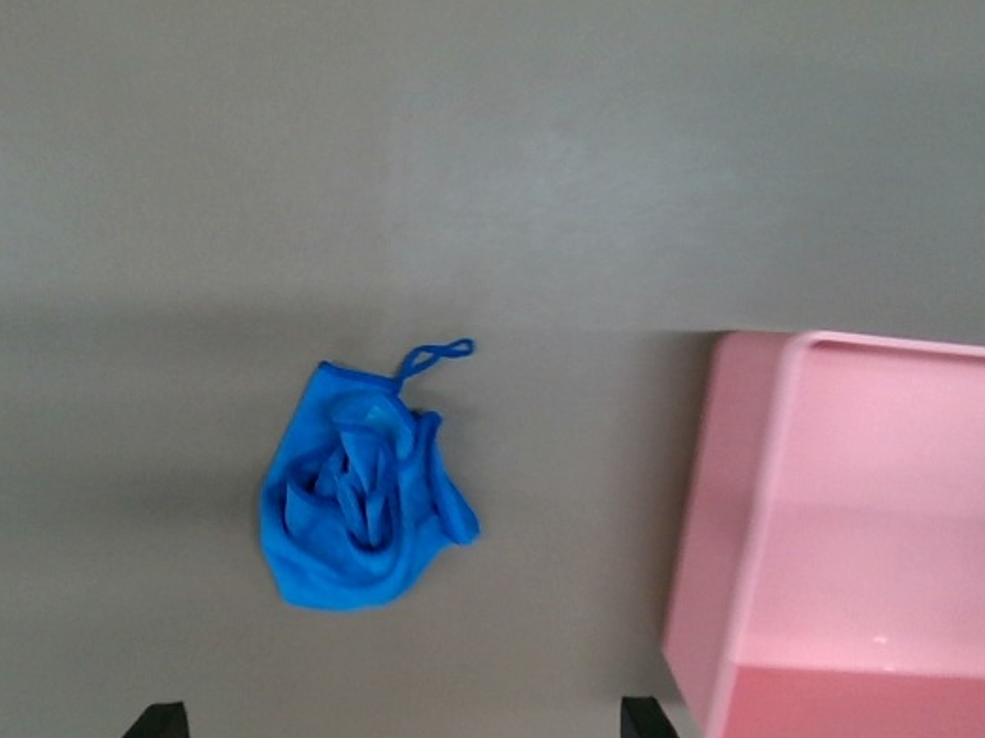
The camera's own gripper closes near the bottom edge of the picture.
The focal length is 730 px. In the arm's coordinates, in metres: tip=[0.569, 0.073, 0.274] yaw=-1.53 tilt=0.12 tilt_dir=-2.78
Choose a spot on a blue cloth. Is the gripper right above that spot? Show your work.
Blue cloth: at (363, 504)
Going straight down, the gripper lands at: (412, 450)
Gap right in the image ≈ -0.028 m
Gap up in the image ≈ -0.031 m
Image right, in the arm's axes = (cos(yaw), sin(yaw)) = (cos(-1.53), sin(-1.53)) = (0.041, -0.999)
Image up, in the arm's axes = (-sin(yaw), cos(yaw)) = (0.999, 0.041)
Move = gap right × image right + gap up × image up = -0.028 × (0.041, -0.999) + (-0.031) × (0.999, 0.041) = (-0.032, 0.027) m
Target = tip + move = (0.569, 0.073) + (-0.032, 0.027) = (0.537, 0.100) m
Length of the move = √((-0.032)² + 0.027²) = 0.042 m
Lined up (within 0.02 m)? 0.042 ≥ 0.02, so no
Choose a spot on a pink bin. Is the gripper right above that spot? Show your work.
Pink bin: at (861, 614)
Going straight down, the gripper lands at: (412, 450)
Gap right in the image ≈ 0.295 m
Gap up in the image ≈ -0.125 m
Image right, in the arm's axes = (cos(yaw), sin(yaw)) = (cos(-1.53), sin(-1.53)) = (0.041, -0.999)
Image up, in the arm's axes = (-sin(yaw), cos(yaw)) = (0.999, 0.041)
Move = gap right × image right + gap up × image up = 0.295 × (0.041, -0.999) + (-0.125) × (0.999, 0.041) = (-0.113, -0.300) m
Target = tip + move = (0.569, 0.073) + (-0.113, -0.300) = (0.456, -0.227) m
Length of the move = √((-0.113)² + (-0.300)²) = 0.321 m
Lined up (within 0.02 m)? 0.321 ≥ 0.02, so no
